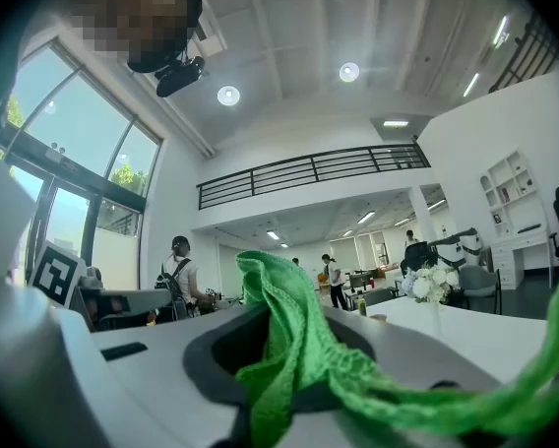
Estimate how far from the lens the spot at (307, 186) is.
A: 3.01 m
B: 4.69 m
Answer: A: 3.01 m
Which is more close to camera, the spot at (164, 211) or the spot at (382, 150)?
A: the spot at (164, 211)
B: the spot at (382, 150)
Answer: A: the spot at (164, 211)
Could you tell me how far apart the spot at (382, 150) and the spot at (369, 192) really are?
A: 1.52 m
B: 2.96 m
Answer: A: 1.52 m
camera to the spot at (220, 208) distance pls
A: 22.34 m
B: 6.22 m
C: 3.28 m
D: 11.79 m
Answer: C: 3.28 m
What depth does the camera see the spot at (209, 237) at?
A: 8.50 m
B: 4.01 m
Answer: B: 4.01 m
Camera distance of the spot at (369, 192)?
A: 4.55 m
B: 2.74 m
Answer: B: 2.74 m
